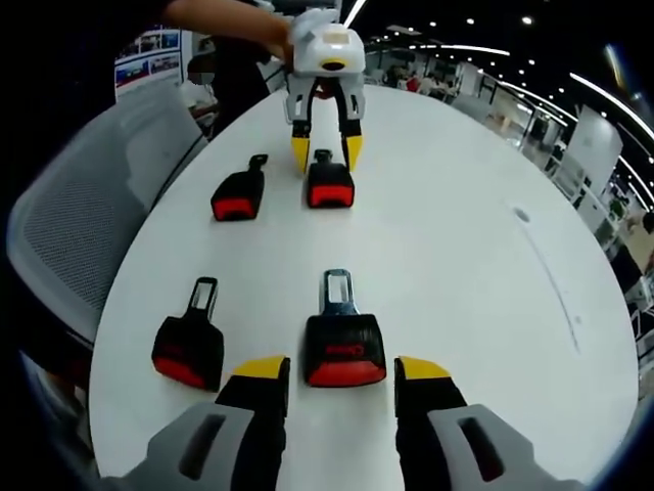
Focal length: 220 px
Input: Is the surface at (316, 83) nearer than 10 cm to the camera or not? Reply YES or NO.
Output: NO
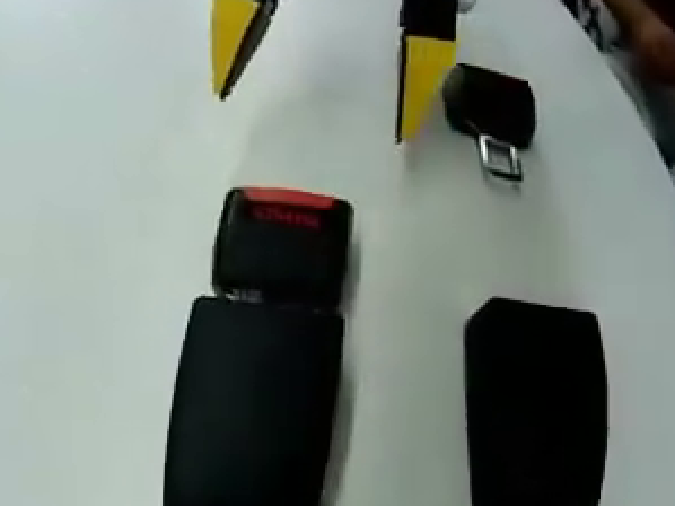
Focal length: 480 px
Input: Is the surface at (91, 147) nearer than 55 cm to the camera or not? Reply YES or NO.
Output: YES
